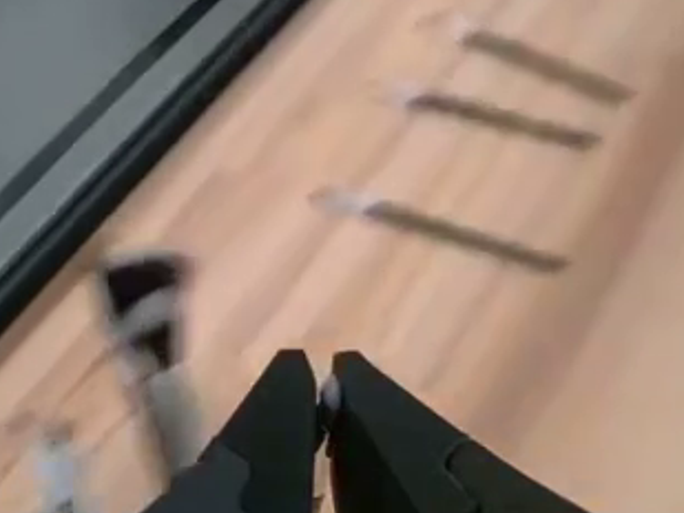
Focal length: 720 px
Query: I need to know which is nearer the camera, the surface at (x=129, y=436) or the surface at (x=198, y=113).
Result: the surface at (x=129, y=436)
Query: Identify the one closer to the camera: the surface at (x=147, y=385) or the surface at (x=638, y=304).
Result: the surface at (x=147, y=385)
Query: Which is at a greater distance from the camera, the surface at (x=322, y=237) or the surface at (x=665, y=401)?
Result: the surface at (x=322, y=237)
Query: does the surface at (x=452, y=105) exceed 70 centimetres in distance from the camera
(Y/N)
Result: N
